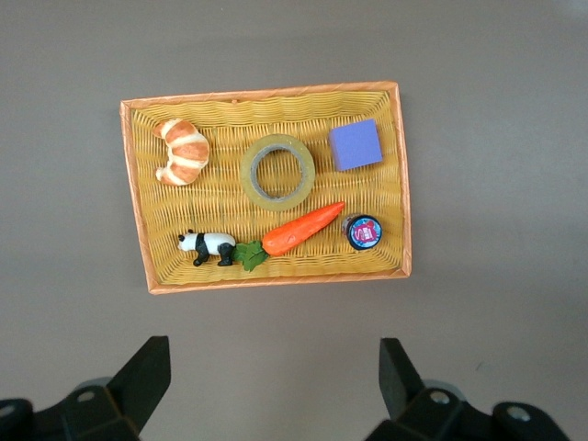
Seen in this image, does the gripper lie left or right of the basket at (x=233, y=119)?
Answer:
right
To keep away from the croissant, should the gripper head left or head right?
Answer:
right
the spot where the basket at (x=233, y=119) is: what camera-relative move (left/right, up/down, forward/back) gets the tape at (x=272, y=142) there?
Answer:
6.1 cm to the left, 4.2 cm up and 3.1 cm forward
